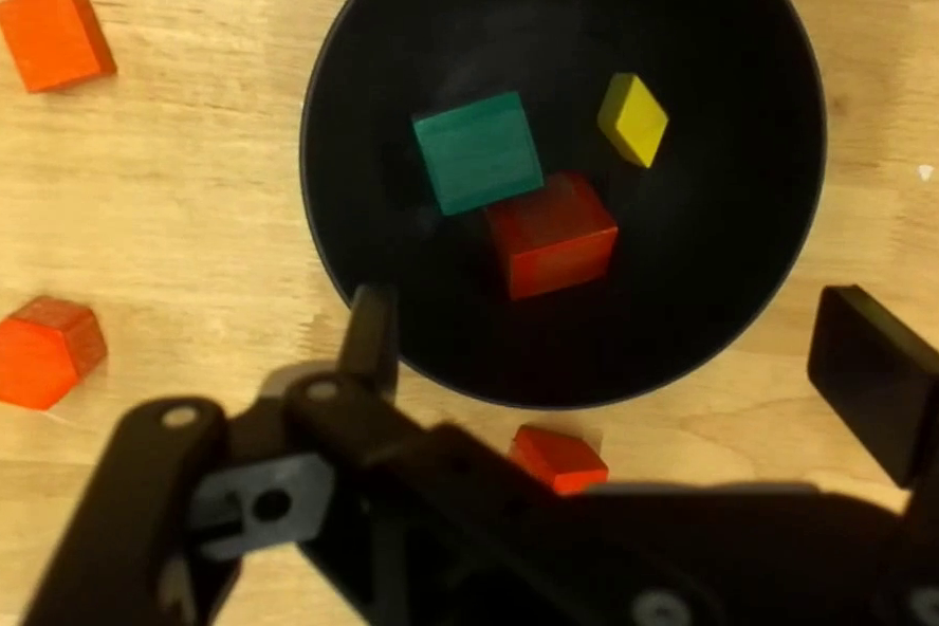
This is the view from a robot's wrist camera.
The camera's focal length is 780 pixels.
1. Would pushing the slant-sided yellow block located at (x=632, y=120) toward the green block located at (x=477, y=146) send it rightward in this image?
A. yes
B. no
B.
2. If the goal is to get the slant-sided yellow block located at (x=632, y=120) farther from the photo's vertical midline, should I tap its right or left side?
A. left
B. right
A.
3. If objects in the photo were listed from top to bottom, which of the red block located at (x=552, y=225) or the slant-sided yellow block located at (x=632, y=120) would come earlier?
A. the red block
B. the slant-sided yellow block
B.
